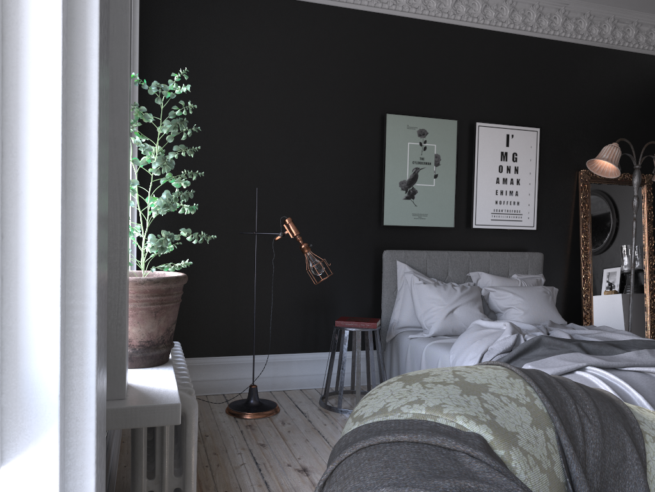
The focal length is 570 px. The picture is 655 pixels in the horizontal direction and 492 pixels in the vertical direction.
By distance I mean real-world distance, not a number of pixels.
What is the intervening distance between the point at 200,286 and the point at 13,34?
14.7 ft

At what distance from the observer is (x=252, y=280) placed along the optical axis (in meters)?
5.08

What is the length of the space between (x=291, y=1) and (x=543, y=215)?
3320 mm

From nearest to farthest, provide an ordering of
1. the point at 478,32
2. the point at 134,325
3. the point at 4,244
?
the point at 4,244 → the point at 134,325 → the point at 478,32

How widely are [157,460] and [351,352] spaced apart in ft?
11.0

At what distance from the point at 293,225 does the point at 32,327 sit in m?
3.88

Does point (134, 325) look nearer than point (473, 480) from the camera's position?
No

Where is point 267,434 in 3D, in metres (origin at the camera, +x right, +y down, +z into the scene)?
(-0.43, 1.26, 4.02)

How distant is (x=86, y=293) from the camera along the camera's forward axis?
0.64 meters

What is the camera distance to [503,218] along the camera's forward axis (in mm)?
5790

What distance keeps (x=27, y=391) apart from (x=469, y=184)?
5.50m

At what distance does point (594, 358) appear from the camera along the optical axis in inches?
135

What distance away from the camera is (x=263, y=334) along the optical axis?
514cm

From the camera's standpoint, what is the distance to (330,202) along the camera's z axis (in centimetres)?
527

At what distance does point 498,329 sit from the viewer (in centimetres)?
421

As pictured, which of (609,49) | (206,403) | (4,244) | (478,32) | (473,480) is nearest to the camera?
(4,244)

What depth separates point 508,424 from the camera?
40.3 inches

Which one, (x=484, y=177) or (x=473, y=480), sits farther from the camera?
(x=484, y=177)

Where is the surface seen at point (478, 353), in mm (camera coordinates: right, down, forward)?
(1037, 660, 3905)

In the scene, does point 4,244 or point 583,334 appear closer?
point 4,244

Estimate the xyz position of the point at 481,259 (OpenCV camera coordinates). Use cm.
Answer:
(153, 2, 561)

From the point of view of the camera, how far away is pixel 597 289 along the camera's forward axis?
20.0ft

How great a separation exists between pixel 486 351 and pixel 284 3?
11.4 feet
